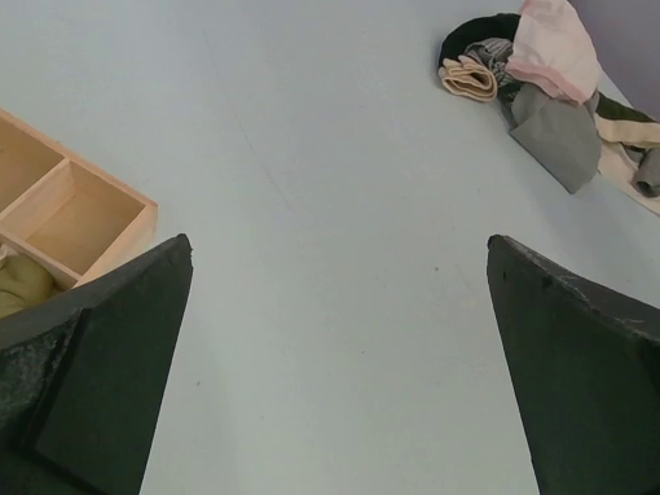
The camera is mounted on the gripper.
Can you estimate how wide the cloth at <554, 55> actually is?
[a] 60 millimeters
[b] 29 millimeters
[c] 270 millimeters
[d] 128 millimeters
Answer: [d] 128 millimeters
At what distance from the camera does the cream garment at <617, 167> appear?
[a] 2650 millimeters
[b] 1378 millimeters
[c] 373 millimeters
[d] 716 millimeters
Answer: [d] 716 millimeters
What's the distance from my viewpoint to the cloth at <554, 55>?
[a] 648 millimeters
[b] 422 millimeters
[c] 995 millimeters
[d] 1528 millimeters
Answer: [a] 648 millimeters
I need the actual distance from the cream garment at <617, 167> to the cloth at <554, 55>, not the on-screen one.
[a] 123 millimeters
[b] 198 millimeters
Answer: [b] 198 millimeters
